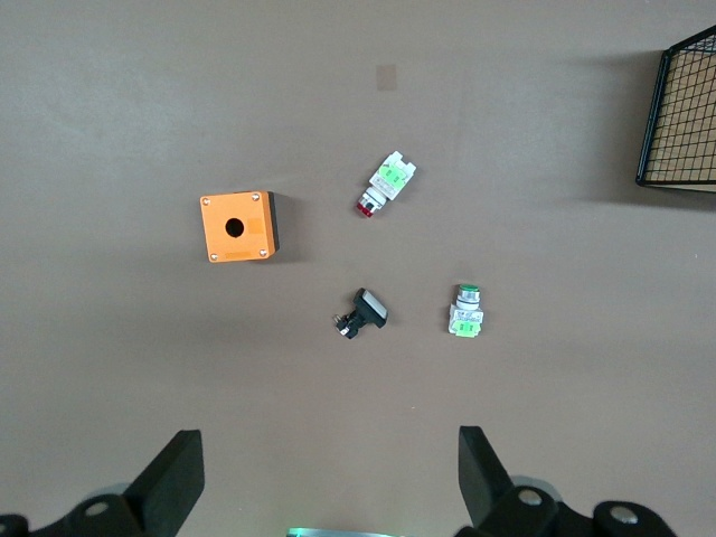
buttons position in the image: (374, 304)
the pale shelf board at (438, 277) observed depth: not in this picture
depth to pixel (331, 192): 55 centimetres
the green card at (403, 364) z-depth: green card not visible
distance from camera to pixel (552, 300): 57 centimetres
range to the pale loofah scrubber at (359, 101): pale loofah scrubber not found
